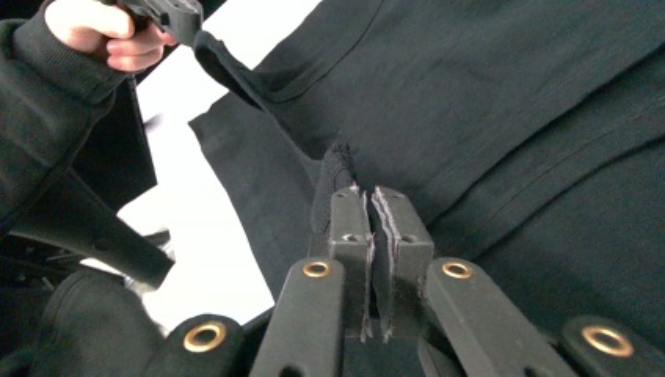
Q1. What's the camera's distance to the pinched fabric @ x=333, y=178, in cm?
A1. 15.5 centimeters from the camera.

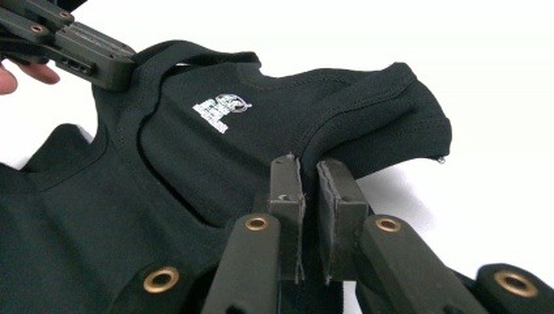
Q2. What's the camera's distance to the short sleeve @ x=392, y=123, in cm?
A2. 9.9 centimeters from the camera.

